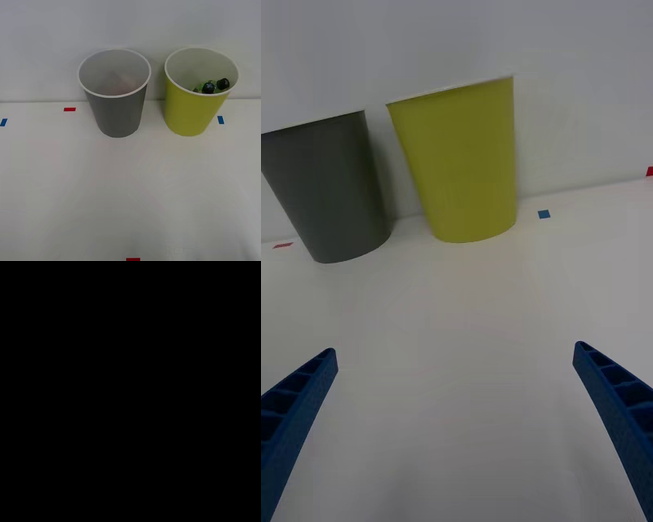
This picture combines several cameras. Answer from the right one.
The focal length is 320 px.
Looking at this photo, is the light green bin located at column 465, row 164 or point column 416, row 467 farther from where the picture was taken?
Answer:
light green bin located at column 465, row 164
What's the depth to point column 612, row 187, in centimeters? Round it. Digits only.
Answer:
62
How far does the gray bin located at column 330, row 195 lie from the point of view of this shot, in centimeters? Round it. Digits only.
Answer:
51
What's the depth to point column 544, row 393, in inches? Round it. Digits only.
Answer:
10
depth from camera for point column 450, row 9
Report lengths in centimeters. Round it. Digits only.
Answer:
51
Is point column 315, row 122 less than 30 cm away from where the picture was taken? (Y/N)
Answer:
N
